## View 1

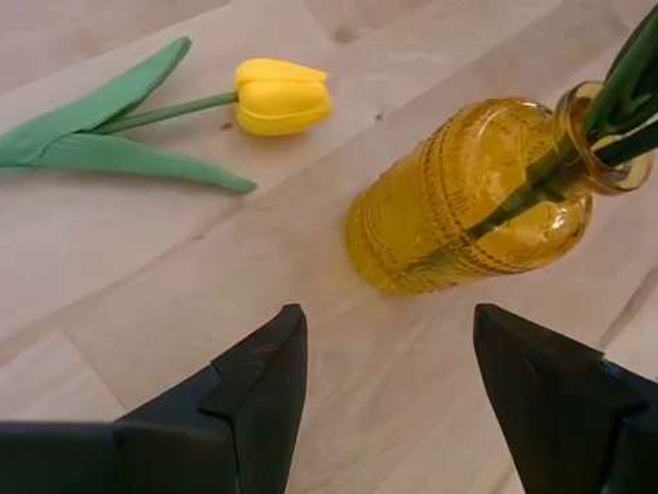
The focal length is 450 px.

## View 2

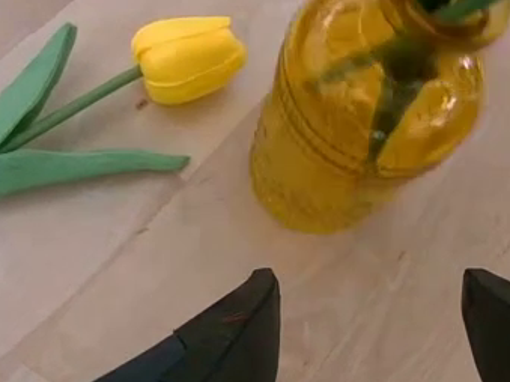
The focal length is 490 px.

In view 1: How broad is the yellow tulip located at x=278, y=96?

0.043 meters.

